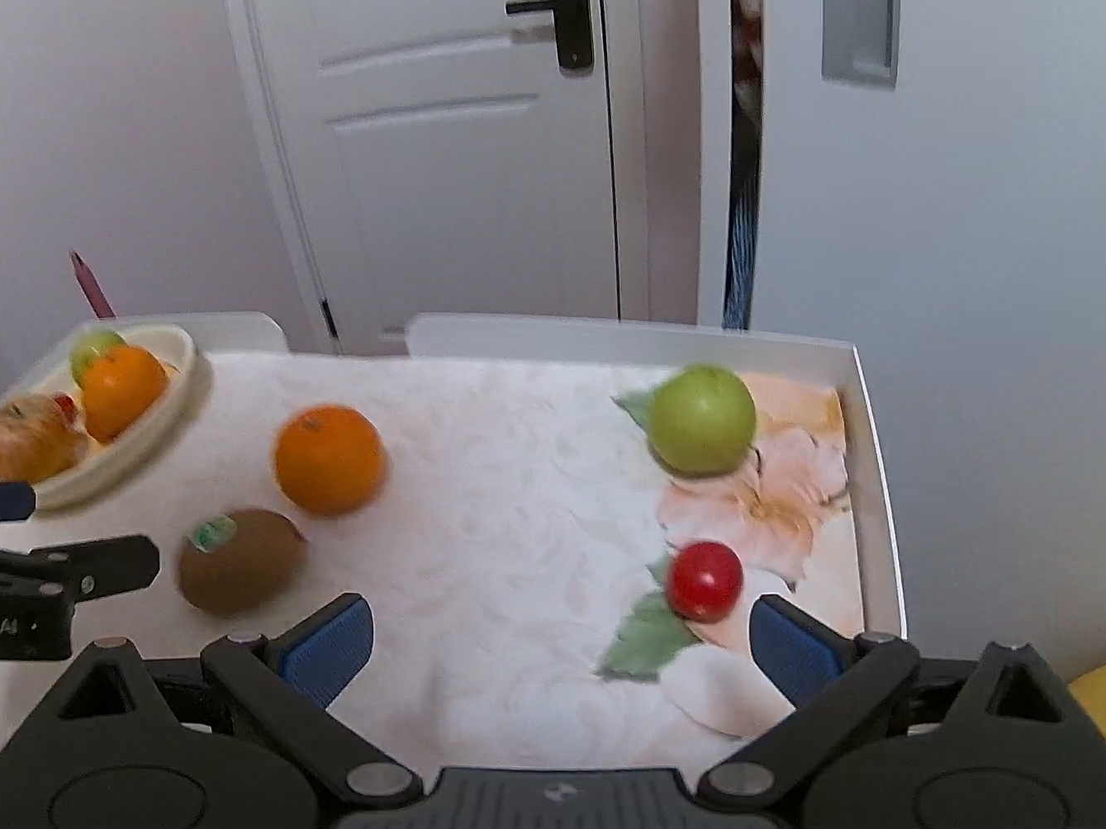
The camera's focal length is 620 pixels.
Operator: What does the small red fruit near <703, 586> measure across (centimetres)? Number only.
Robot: 3.0
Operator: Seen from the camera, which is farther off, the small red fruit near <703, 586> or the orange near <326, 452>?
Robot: orange
